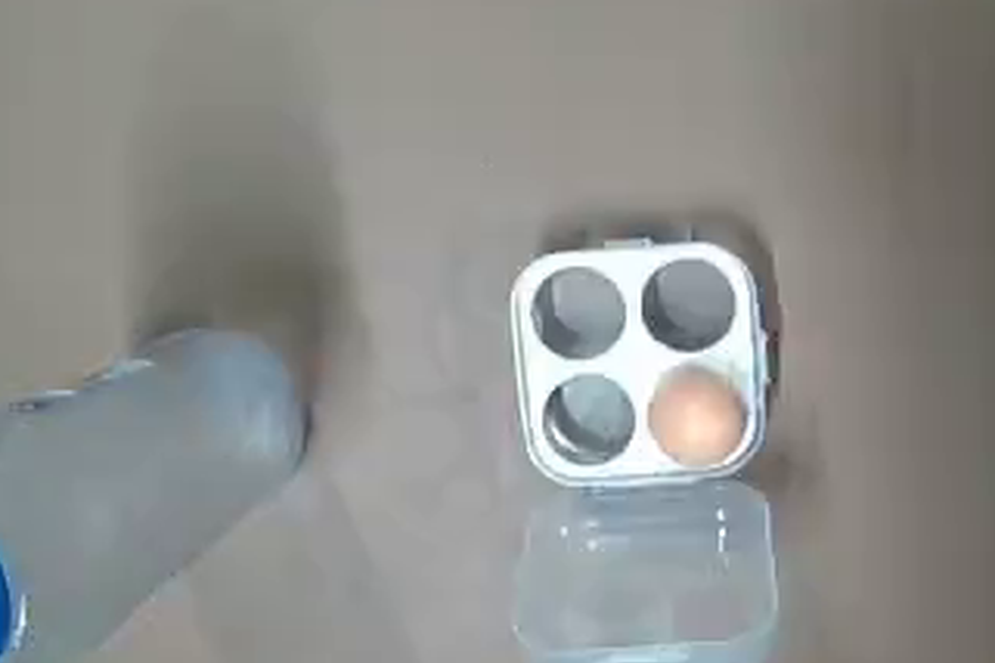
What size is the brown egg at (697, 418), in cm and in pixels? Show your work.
Real span ≈ 4.2 cm
Opposite edges: (697, 367), (697, 466)
Apparent span = 466 - 367 = 99 px
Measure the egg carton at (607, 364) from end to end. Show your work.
Real span ≈ 10.8 cm
Opposite edges: (516, 364), (767, 364)
Apparent span = 767 - 516 = 251 px
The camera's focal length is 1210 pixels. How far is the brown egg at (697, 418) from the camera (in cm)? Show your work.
Distance = focal length * real span / apparent span = 1210 * 4.2 / 99 = 51.3 cm
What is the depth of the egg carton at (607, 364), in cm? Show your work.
Distance = focal length * real span / apparent span = 1210 * 10.8 / 251 = 52.1 cm
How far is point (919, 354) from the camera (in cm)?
53.8
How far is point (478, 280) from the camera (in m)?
0.540
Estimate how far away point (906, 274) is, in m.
0.530
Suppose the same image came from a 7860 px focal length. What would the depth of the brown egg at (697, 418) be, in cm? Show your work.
Distance = focal length * real span / apparent span = 7860 * 4.2 / 99 = 333.5 cm
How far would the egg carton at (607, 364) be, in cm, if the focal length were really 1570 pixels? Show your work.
Distance = focal length * real span / apparent span = 1570 * 10.8 / 251 = 67.6 cm
